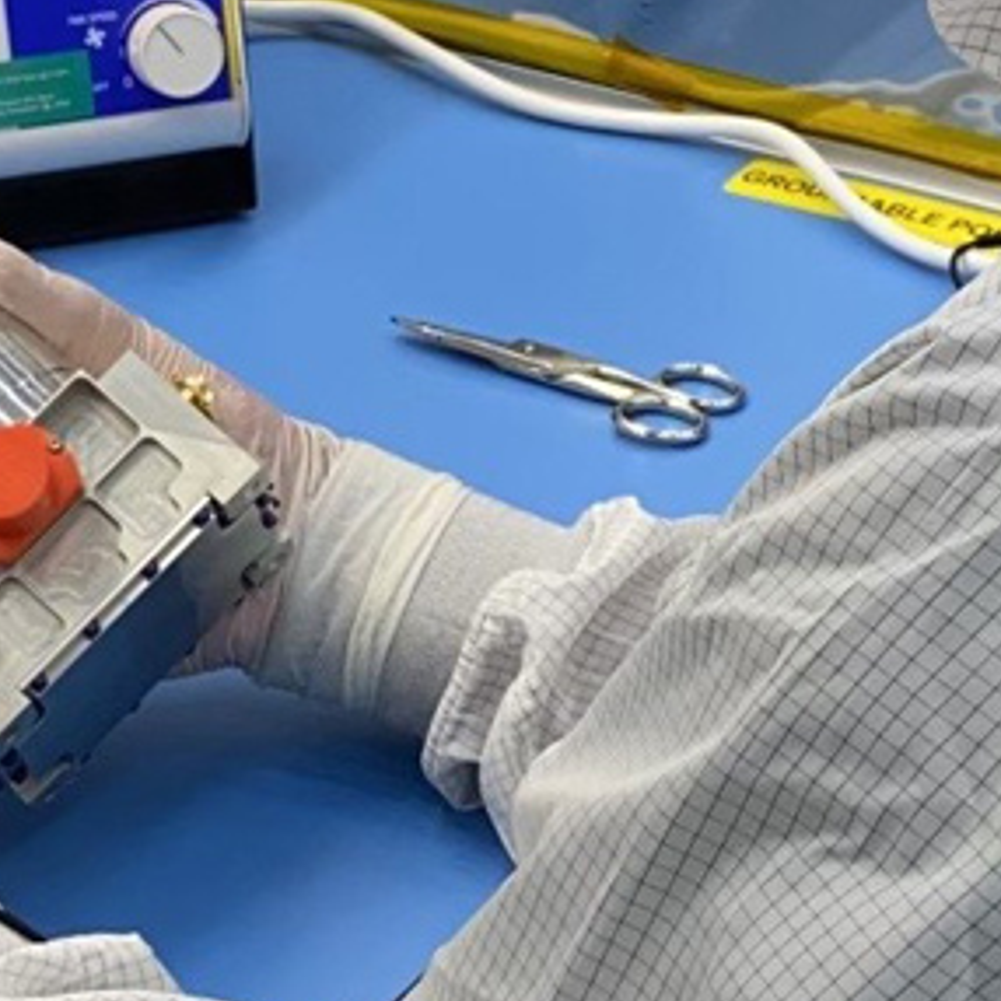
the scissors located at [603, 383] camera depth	179 cm.
